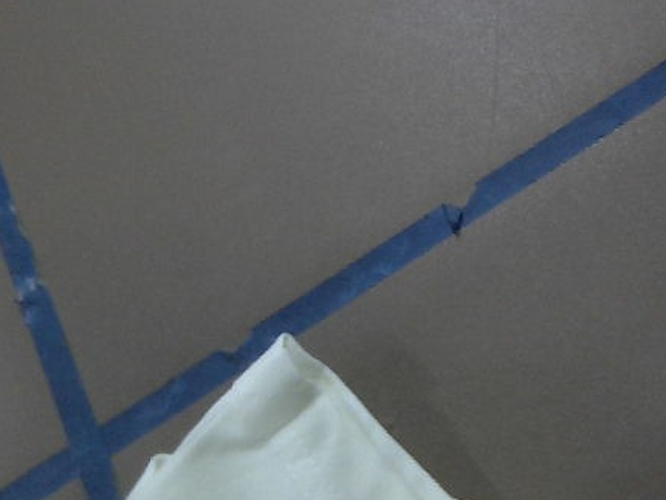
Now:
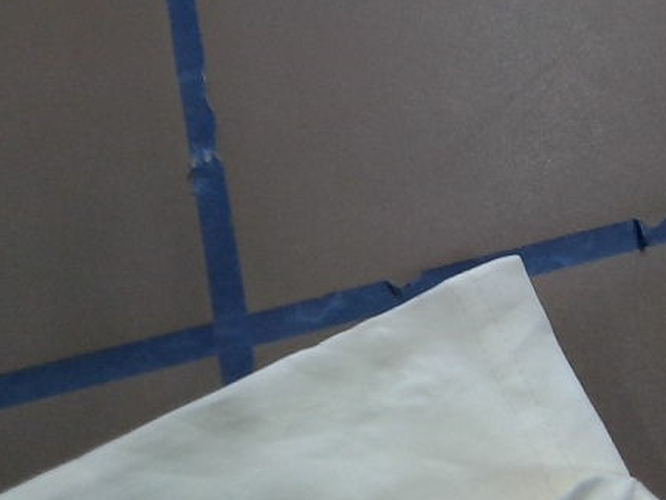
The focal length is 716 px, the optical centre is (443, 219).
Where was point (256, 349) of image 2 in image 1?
[113, 458]
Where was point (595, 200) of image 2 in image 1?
[401, 199]
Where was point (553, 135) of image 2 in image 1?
[348, 148]
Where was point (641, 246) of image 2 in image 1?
[454, 231]
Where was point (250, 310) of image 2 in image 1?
[100, 422]
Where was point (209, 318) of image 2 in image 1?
[64, 442]
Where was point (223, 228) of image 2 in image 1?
[60, 350]
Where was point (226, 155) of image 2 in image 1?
[49, 278]
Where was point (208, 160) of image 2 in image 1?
[33, 288]
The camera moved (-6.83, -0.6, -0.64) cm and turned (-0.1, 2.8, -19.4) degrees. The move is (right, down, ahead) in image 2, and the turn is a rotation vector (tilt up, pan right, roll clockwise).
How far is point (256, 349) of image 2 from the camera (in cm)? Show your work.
Same point in image 1: (113, 458)
Lens distortion: small
Corrected for the turn = (113, 458) rotated by (0.1, -2.8, 19.4) degrees = (8, 331)
Parallax in x = 8 - 256 = -248 px
Pixels from centre = 8 - 443 = -435 px
Depth = (focal length * move right - pixels from centre * move ahead) / parallax = (716 * (-6.83) - (-435) * (-0.64)) / (-248) = (-4890.28 - 278.4) / (-248) = -5168.68 / (-248) = 20.8 cm
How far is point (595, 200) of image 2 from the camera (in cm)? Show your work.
Same point in image 1: (401, 199)
Lens distortion: small
Corrected for the turn = (401, 199) rotated by (0.1, -2.8, 19.4) degrees = (376, 179)
Parallax in x = 376 - 595 = -219 px
Pixels from centre = 376 - 443 = -67 px
Depth = (focal length * move right - pixels from centre * move ahead) / parallax = (716 * (-6.83) - (-67) * (-0.64)) / (-219) = (-4890.28 - 42.88) / (-219) = -4933.16 / (-219) = 22.5 cm
